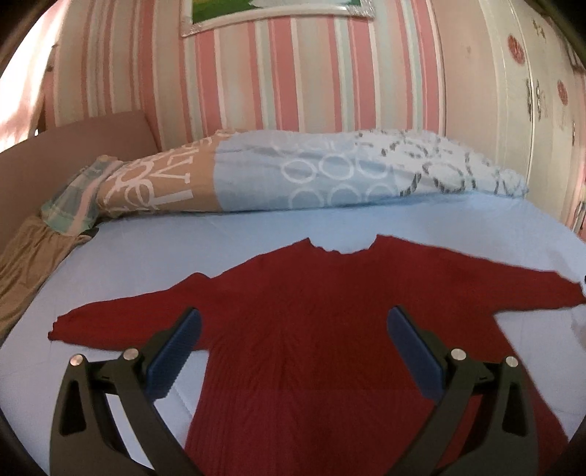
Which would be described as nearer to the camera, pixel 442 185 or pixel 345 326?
pixel 345 326

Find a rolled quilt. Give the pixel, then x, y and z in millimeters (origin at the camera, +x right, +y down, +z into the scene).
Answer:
[311, 171], at (48, -178, 568)

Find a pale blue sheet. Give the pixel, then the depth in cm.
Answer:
(175, 256), 44.4 cm

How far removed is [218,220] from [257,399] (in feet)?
1.568

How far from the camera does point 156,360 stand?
0.210 ft

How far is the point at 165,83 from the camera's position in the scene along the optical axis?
3.807 ft

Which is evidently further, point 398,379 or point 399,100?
point 399,100

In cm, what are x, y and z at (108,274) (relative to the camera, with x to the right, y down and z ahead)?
(-43.2, 7.8, 39.4)

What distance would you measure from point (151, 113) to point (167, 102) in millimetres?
176

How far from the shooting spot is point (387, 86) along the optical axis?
3.842ft

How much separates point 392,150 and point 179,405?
826 millimetres

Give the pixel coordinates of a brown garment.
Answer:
(26, 264)

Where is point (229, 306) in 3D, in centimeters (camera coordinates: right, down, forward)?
(-9.2, 9.4, 30.6)

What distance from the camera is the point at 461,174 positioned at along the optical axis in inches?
22.02

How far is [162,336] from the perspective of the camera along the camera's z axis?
7.7cm

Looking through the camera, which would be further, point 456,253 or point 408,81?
point 408,81

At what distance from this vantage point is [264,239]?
0.480 meters

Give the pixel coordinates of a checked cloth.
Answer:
(73,197)

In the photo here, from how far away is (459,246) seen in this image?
38.7cm

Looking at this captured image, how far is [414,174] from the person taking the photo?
1.808ft

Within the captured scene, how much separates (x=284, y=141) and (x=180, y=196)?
37.6cm

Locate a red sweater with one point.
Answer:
(322, 329)
